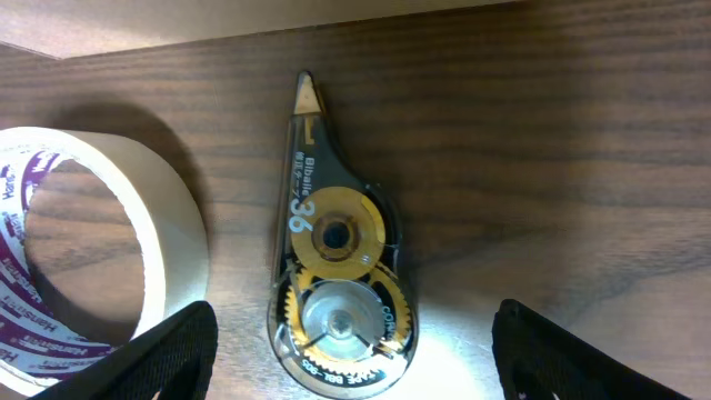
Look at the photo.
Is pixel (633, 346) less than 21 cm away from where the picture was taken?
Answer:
Yes
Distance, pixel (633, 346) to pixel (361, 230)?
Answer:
8.9 cm
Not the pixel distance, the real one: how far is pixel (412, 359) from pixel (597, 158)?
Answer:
8.4 cm
